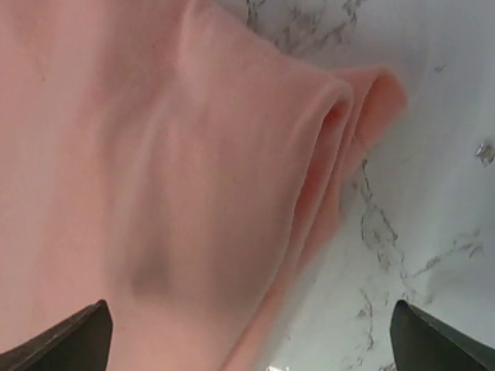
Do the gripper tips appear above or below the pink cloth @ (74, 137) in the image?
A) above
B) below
B)
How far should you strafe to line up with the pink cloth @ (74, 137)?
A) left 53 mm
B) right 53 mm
A)
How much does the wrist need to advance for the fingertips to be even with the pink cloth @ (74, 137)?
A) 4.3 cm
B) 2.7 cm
A)
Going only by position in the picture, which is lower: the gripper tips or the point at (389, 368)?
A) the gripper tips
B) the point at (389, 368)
B)
